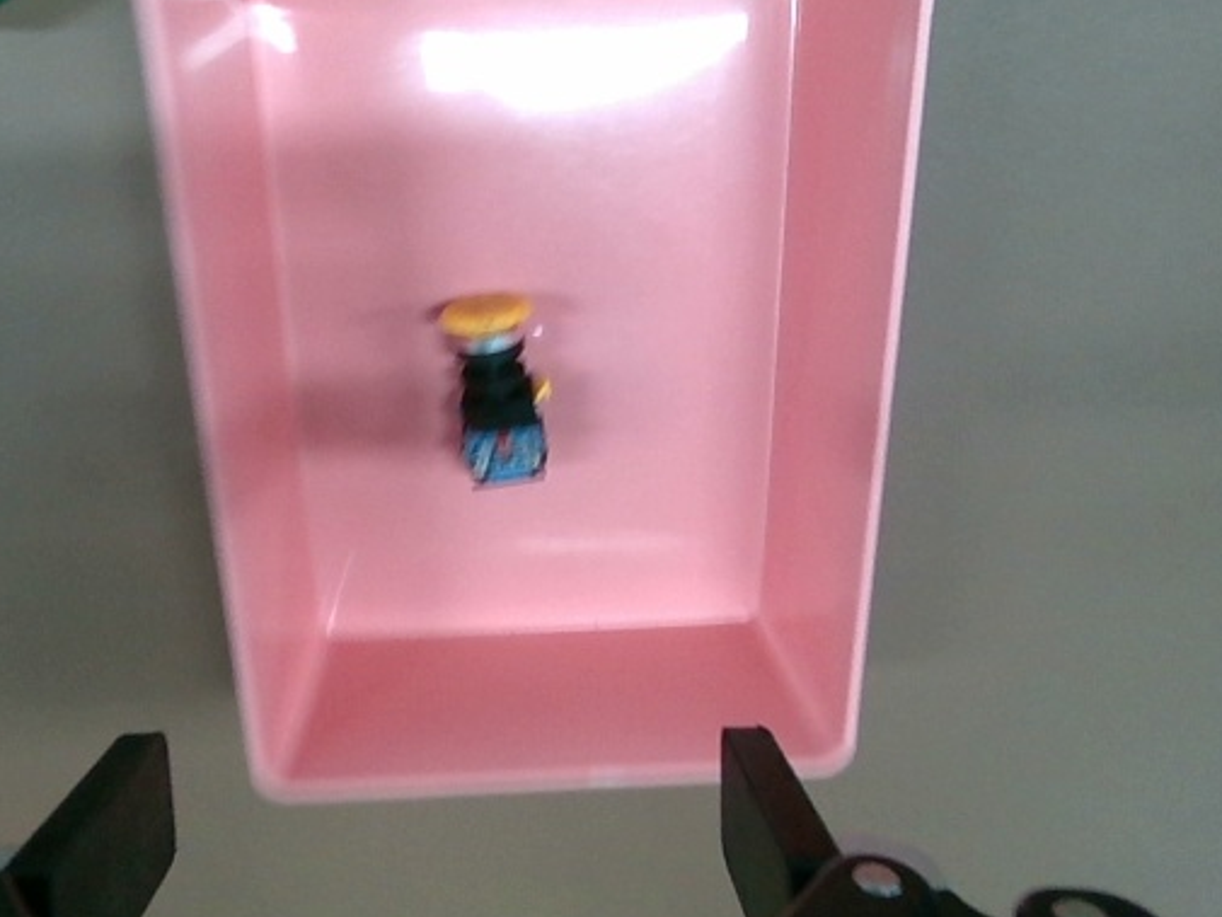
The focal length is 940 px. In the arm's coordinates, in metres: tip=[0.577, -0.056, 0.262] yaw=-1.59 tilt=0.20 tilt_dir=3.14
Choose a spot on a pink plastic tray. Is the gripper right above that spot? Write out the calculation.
Pink plastic tray: pixel (635, 112)
Going straight down, the gripper lands at: (474, 369)
Gap right in the picture ~ 0.067 m
Gap up in the picture ~ 0.102 m
Picture right, in the arm's axes = (cos(yaw), sin(yaw)) = (cos(-1.59), sin(-1.59)) = (-0.019, -1.000)
Picture up, in the arm's axes = (-sin(yaw), cos(yaw)) = (1.000, -0.019)
Move = gap right * picture right + gap up * picture up = 0.067 * (-0.019, -1.000) + 0.102 * (1.000, -0.019) = (0.101, -0.069) m
Target = tip + move = (0.577, -0.056) + (0.101, -0.069) = (0.678, -0.125) m
Distance to move = sqrt(0.101**2 + (-0.069)**2) = 0.122 m
Lined up (within 0.02 m)? 0.122 >= 0.02, so no
